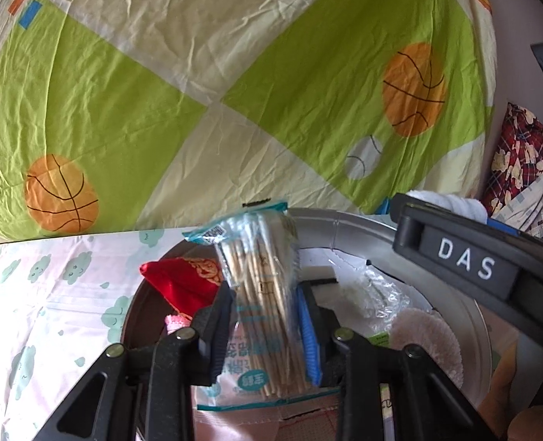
nearer item, the round metal basin at [354, 228] vs the red pouch at [178, 282]: the red pouch
direct distance point [397, 237]–the upright cotton swab packet at [260, 298]: 66 mm
camera range to the upright cotton swab packet at [260, 298]: 107 mm
closest between point [433, 170] and point [232, 398]: point [232, 398]
camera distance difference point [181, 41] vs point [397, 237]: 109 mm
closer one (point [263, 44], point [317, 99]): point [263, 44]
point-to-point distance the round metal basin at [354, 228]–point [263, 44]: 229 mm
point [342, 146] z-depth: 314 mm
